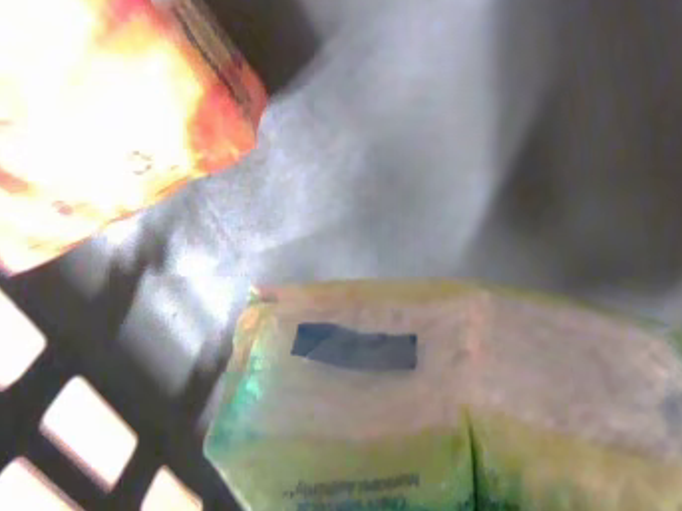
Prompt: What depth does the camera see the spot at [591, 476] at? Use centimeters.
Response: ~6.0 cm

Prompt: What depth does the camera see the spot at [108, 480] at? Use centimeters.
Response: ~16.3 cm

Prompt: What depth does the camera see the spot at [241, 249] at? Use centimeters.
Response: ~15.7 cm

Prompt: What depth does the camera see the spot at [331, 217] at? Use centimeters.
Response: ~14.8 cm

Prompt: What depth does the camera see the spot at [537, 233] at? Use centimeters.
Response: ~14.2 cm

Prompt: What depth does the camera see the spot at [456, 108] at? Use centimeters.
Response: ~12.9 cm

